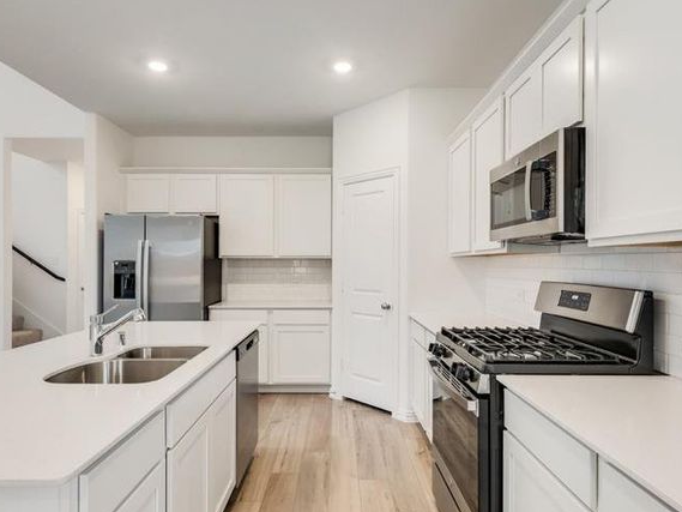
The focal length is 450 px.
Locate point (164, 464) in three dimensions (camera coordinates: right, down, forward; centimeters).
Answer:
(-57, 68, 145)

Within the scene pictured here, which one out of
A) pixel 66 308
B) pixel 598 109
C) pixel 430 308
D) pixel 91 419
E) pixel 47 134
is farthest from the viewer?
pixel 66 308

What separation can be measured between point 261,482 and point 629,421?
6.94ft

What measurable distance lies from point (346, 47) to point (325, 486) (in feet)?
9.05

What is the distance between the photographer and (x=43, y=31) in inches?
113

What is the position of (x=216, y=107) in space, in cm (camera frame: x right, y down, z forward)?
(-116, -138, 421)

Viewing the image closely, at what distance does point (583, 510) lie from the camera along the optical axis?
1142mm

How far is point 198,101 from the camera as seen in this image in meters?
4.05

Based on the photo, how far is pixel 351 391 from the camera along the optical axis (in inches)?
165

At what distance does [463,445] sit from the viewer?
1851 millimetres

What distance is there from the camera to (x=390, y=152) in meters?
3.94

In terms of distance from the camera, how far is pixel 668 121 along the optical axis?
123 cm

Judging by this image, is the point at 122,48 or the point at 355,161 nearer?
the point at 122,48

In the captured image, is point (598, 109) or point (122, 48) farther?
point (122, 48)

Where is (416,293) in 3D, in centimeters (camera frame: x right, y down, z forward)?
(62, 31, 374)

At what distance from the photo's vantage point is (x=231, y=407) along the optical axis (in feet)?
7.67

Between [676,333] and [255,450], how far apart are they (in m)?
2.55

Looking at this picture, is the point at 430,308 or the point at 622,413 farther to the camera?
the point at 430,308

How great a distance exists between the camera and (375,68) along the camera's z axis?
339 cm

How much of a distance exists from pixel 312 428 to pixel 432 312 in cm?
133

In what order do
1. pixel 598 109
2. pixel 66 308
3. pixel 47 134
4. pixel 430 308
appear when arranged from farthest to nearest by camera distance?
1. pixel 66 308
2. pixel 47 134
3. pixel 430 308
4. pixel 598 109

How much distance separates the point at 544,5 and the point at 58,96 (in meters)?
4.10

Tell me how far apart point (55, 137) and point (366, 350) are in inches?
148
